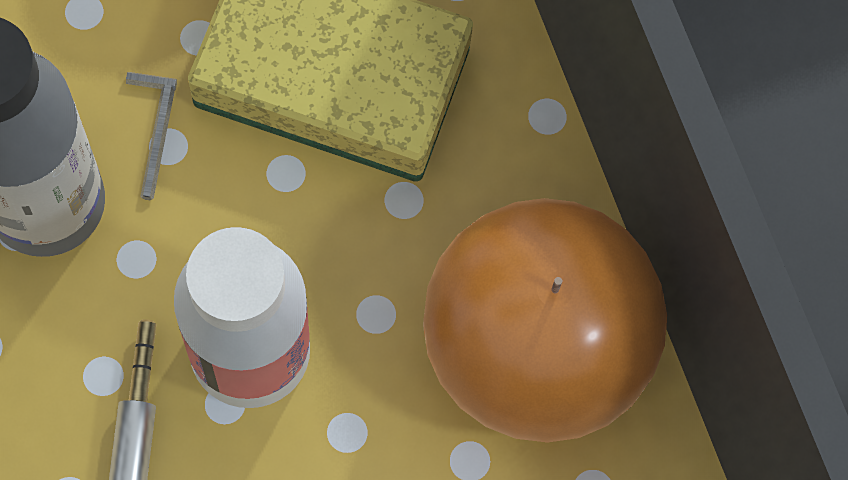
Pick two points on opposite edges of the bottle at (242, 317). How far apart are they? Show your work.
True size ≈ 4.1 cm
Opposite edges: (181, 335), (306, 299)
Apparent size = √((306 − 181)² + (335 − 299)²) = 130 px
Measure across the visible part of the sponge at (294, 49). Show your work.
True size ≈ 9.0 cm
Opposite edges: (211, 21), (449, 102)
Apparent size = √((449 − 211)² + (102 − 21)²) = 251 px
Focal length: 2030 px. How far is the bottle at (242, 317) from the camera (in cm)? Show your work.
Depth = focal length × true size ÷ apparent size = 2030 × 4.1 ÷ 130 = 64.0 cm
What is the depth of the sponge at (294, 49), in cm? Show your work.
Depth = focal length × true size ÷ apparent size = 2030 × 9.0 ÷ 251 = 72.8 cm
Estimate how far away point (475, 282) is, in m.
0.652
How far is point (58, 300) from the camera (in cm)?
71.6
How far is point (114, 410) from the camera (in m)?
0.705
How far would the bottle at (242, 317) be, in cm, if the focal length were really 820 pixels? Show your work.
Depth = focal length × true size ÷ apparent size = 820 × 4.1 ÷ 130 = 25.9 cm
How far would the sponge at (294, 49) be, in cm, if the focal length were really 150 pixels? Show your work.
Depth = focal length × true size ÷ apparent size = 150 × 9.0 ÷ 251 = 5.4 cm
